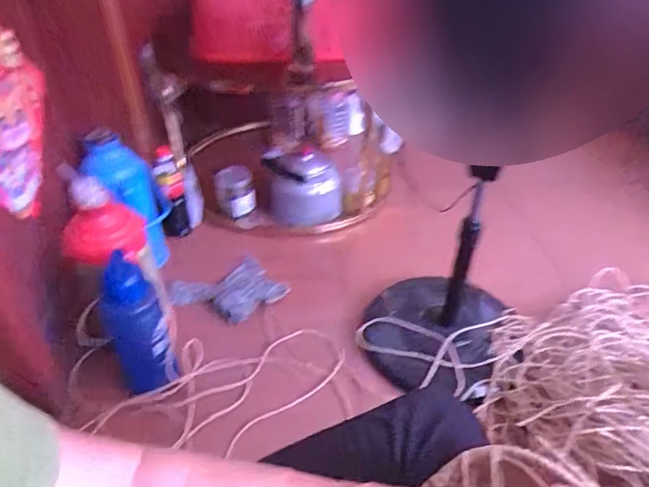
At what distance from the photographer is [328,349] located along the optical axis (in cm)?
105.1

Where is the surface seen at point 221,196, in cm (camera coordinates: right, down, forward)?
(-28.8, -13.2, 133.0)

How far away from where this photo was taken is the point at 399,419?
0.451m

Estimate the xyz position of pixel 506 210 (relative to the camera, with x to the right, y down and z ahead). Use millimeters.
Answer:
(673, -123, 1761)

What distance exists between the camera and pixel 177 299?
44.30 inches

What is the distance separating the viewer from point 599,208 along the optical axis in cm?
167.2

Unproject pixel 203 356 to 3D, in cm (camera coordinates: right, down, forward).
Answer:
(-26.1, 24.5, 103.2)

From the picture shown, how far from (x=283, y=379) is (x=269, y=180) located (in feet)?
1.933

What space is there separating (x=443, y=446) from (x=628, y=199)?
1.549 metres

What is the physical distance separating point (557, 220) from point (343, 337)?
3.558 ft

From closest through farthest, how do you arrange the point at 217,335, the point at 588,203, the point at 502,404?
the point at 502,404 < the point at 217,335 < the point at 588,203

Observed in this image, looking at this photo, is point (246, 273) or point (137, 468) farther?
point (246, 273)

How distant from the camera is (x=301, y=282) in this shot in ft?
3.938

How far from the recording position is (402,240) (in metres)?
1.308

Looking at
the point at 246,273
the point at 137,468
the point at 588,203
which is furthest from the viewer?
the point at 588,203

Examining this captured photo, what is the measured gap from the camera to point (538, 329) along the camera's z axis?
1030 millimetres

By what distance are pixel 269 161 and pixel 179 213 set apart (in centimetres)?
28.6

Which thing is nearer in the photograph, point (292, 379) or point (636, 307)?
point (292, 379)

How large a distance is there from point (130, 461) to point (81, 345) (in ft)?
2.407

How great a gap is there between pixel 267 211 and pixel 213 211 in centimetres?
15.2

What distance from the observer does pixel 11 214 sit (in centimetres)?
88.2

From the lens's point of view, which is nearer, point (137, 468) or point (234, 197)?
point (137, 468)

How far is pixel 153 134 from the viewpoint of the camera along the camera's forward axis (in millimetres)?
1239
